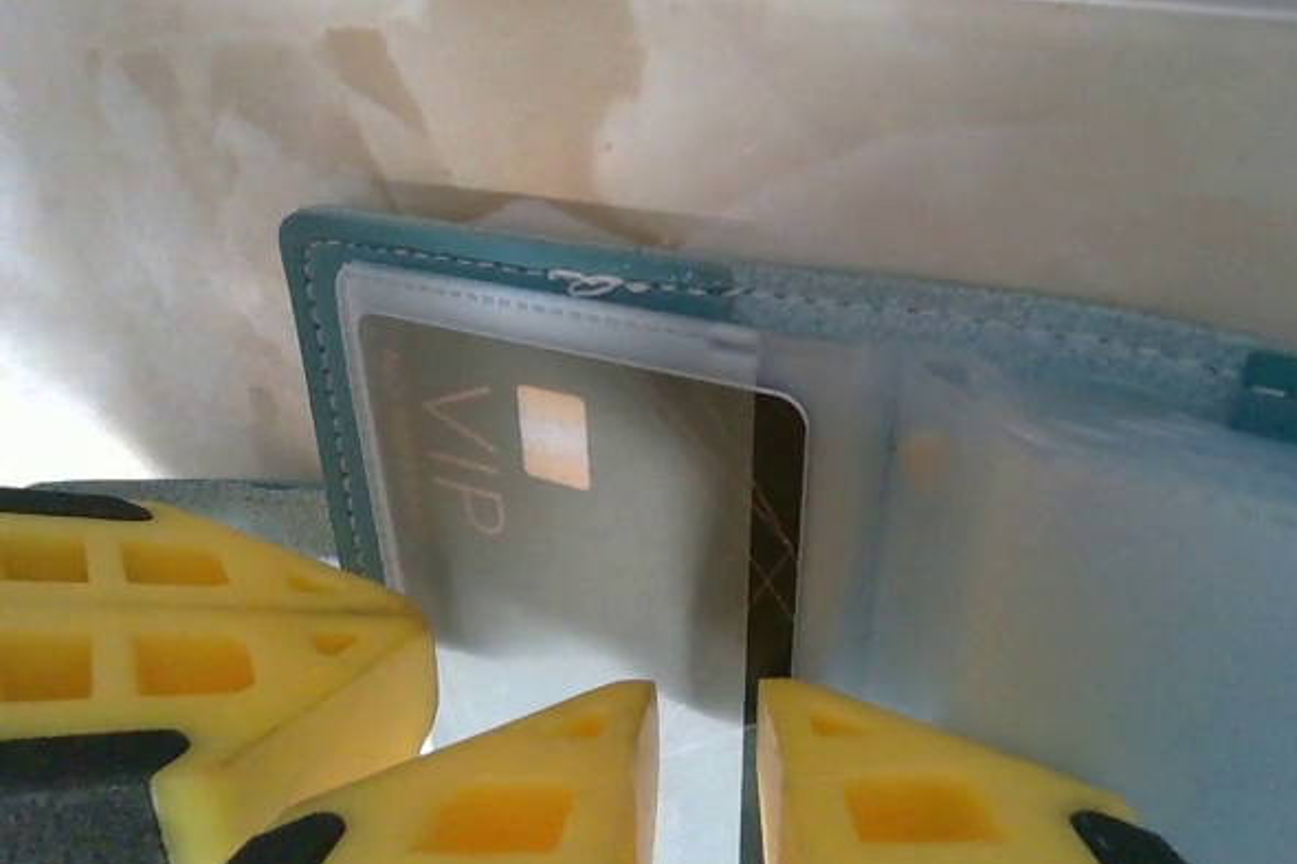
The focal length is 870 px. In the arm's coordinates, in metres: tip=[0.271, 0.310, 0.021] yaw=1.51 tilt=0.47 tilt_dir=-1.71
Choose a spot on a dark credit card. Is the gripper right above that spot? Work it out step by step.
Dark credit card: pixel (572, 517)
Where the gripper would land: (719, 705)
Gap right in the picture ≈ -0.017 m
Gap up in the picture ≈ 0.019 m
Picture right, in the arm's axes = (cos(yaw), sin(yaw)) = (cos(1.51), sin(1.51)) = (0.061, 0.998)
Picture up, in the arm's axes = (-sin(yaw), cos(yaw)) = (-0.998, 0.061)
Move = gap right × picture right + gap up × picture up = -0.017 × (0.061, 0.998) + 0.019 × (-0.998, 0.061) = (-0.020, -0.016) m
New position = tip + move = (0.271, 0.310) + (-0.020, -0.016) = (0.251, 0.294) m
Length of the move = √((-0.020)² + (-0.016)²) = 0.026 m
Lined up (within 0.02 m)? 0.026 ≥ 0.02, so no
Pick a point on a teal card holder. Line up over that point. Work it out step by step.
Teal card holder: pixel (326, 341)
Where the gripper would land: (719, 705)
Gap right in the picture ≈ -0.054 m
Gap up in the picture ≈ 0.034 m
Picture right, in the arm's axes = (cos(yaw), sin(yaw)) = (cos(1.51), sin(1.51)) = (0.061, 0.998)
Picture up, in the arm's axes = (-sin(yaw), cos(yaw)) = (-0.998, 0.061)
Move = gap right × picture right + gap up × picture up = -0.054 × (0.061, 0.998) + 0.034 × (-0.998, 0.061) = (-0.037, -0.052) m
New position = tip + move = (0.271, 0.310) + (-0.037, -0.052) = (0.234, 0.258) m
Length of the move = √((-0.037)² + (-0.052)²) = 0.064 m
Already lined up (within 0.02 m)? 0.064 ≥ 0.02, so no
